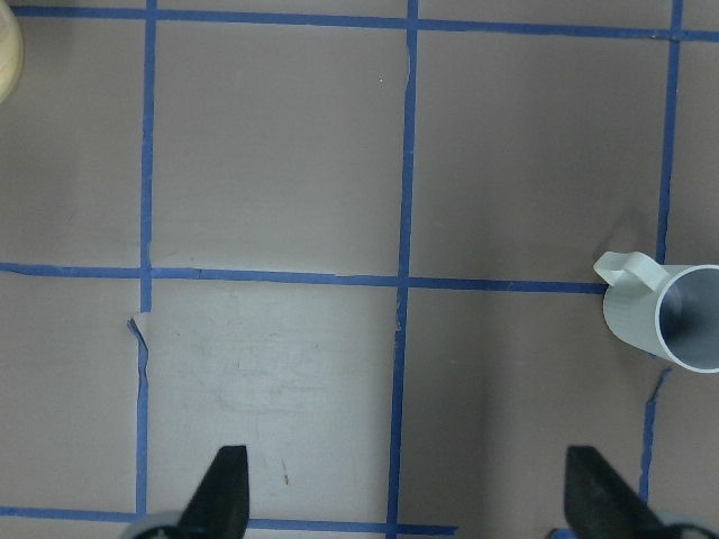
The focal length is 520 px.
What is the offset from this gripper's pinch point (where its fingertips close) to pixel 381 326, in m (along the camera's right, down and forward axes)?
(0.005, -0.006, 0.330)

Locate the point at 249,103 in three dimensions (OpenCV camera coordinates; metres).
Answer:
(-0.103, -0.155, 0.480)

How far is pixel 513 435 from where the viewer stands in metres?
0.496

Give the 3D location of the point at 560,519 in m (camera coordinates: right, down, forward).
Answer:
(0.190, 0.239, 0.500)

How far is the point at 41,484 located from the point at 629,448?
1.850 feet

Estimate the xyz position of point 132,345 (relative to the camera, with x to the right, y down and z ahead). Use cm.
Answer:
(-21.6, 6.9, 49.0)

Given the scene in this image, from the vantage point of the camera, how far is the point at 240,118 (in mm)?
480

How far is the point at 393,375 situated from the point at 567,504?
35.2 centimetres

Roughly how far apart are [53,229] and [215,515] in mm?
459

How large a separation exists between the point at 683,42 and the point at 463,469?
450mm

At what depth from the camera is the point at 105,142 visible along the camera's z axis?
1.576 feet

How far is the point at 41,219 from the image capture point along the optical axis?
48.3cm

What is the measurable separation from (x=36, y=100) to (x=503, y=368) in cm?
50.1

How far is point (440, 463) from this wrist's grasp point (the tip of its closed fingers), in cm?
36.5

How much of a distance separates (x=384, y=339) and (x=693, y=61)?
387mm

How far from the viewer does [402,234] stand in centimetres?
48.7

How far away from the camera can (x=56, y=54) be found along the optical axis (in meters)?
0.476

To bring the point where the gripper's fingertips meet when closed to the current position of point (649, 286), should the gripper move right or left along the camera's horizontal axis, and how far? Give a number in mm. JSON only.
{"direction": "right", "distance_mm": 211}

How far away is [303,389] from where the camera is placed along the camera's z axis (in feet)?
1.616

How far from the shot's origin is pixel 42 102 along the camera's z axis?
1.569 feet

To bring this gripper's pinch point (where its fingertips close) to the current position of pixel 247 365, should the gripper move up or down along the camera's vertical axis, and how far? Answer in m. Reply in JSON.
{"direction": "down", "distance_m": 0.031}

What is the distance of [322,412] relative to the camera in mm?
494
